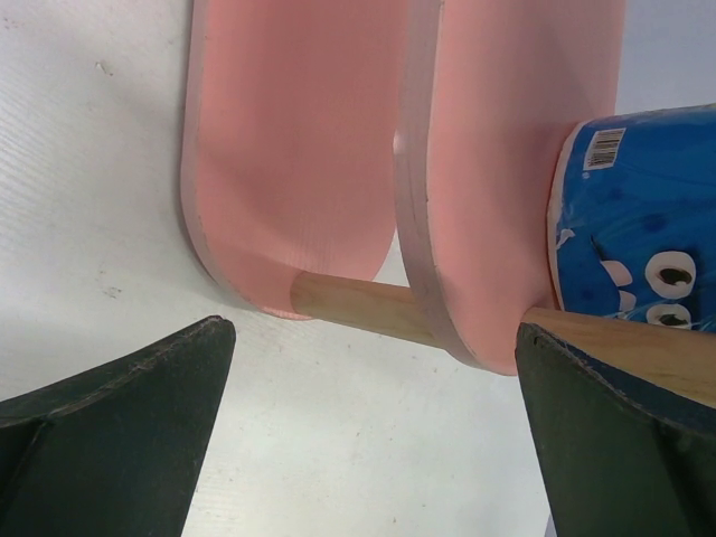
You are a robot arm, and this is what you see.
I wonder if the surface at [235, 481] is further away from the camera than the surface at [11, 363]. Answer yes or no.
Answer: yes
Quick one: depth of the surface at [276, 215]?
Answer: 31.7 cm
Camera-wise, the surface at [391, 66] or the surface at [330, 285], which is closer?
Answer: the surface at [330, 285]
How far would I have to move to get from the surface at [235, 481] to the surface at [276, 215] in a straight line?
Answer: 19.1 cm
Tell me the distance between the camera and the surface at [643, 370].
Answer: 18.0 cm
